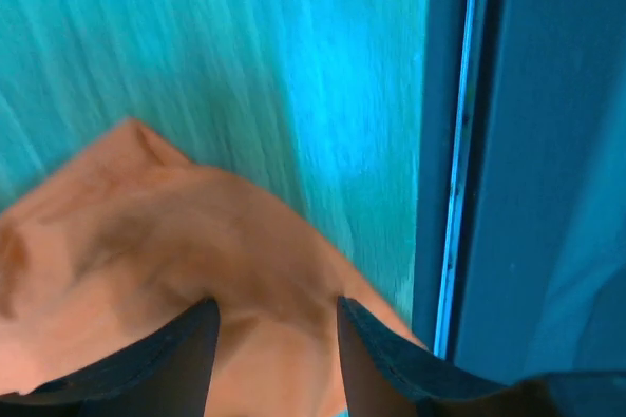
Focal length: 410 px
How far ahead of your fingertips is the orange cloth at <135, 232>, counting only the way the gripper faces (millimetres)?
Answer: 7
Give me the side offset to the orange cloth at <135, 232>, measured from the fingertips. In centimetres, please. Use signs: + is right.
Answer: -4.3
